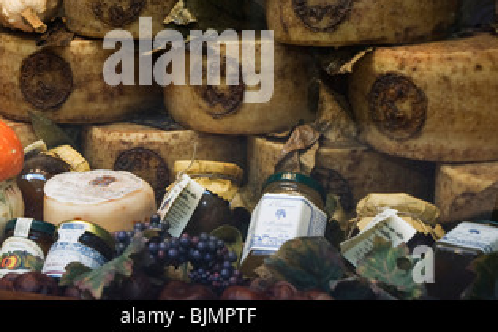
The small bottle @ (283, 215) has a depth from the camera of 44.2 inches.
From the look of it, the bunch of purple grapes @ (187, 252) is 44.3 inches from the camera.
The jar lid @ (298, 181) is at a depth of 46.4 inches.
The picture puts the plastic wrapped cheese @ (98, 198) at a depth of 48.0 inches.
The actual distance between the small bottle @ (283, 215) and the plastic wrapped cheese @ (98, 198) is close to 7.7 inches.
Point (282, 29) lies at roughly 47.8 inches from the camera.
